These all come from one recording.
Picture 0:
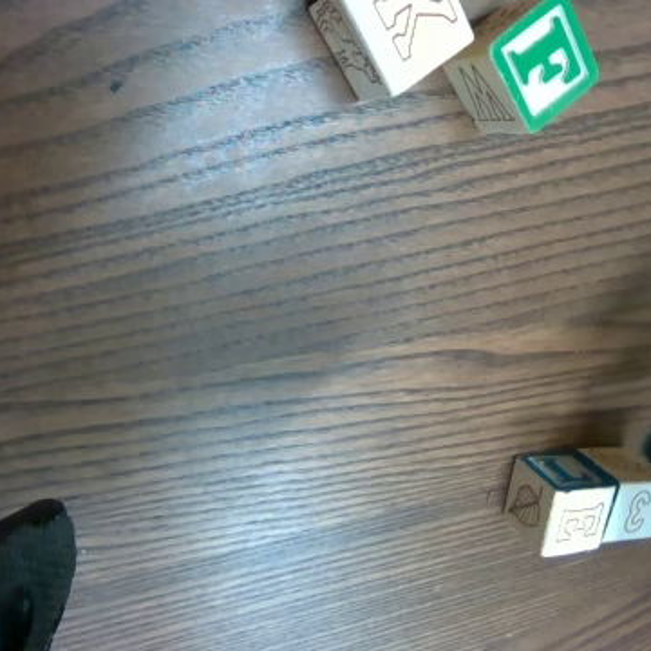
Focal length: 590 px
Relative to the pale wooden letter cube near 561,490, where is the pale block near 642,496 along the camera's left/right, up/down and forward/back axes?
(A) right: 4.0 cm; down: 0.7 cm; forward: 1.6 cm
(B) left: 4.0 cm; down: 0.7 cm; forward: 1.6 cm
A
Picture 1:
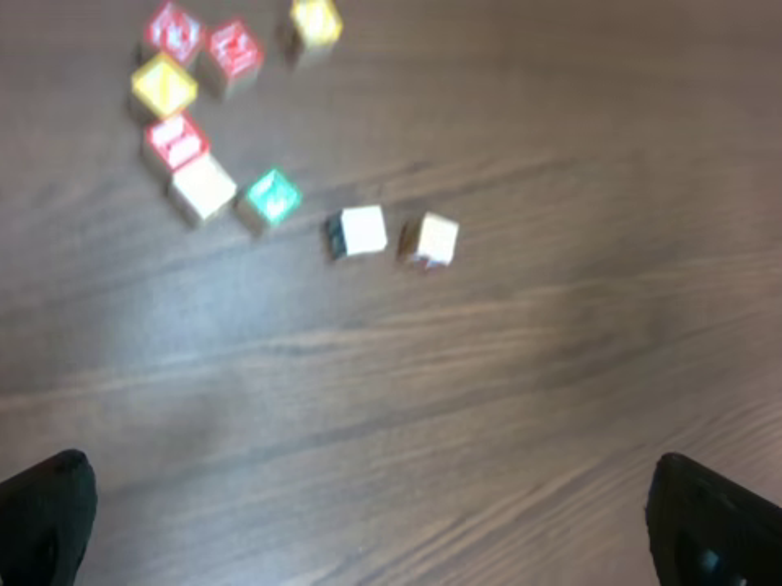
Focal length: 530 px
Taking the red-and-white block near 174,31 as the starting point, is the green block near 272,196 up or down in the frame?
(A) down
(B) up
A
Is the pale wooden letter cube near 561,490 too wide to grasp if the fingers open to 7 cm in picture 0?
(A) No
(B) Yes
A
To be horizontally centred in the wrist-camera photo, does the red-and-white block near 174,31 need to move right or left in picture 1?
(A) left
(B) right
B
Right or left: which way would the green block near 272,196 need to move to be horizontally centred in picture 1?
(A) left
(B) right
B
